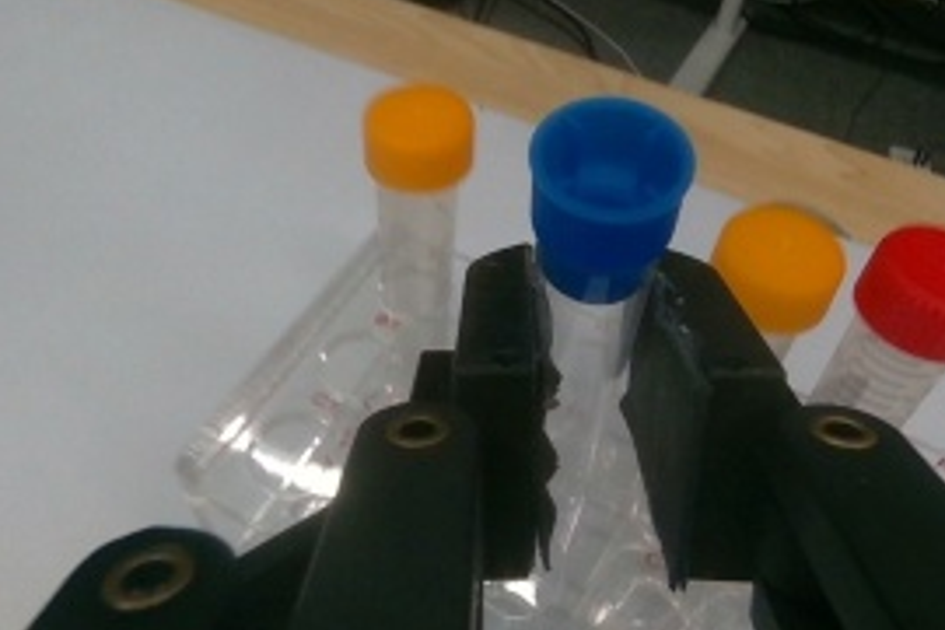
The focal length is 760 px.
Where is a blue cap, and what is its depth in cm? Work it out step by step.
Position in the image: (610, 148)
Endpoints: (533, 201), (680, 201)
Apparent size = 680 - 533 = 147 px
Real size ~ 1.2 cm
Depth = focal length * real size / apparent size = 760 * 1.2 / 147 = 6.2 cm
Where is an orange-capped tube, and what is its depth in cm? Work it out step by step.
Position in the image: (775, 253)
Endpoints: (742, 210), (822, 316)
Apparent size = sqrt((822 - 742)**2 + (316 - 210)**2) = 133 px
Real size ~ 2.2 cm
Depth = focal length * real size / apparent size = 760 * 2.2 / 133 = 12.6 cm
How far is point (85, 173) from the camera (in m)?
0.30
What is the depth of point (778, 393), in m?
0.07
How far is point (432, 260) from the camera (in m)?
0.16
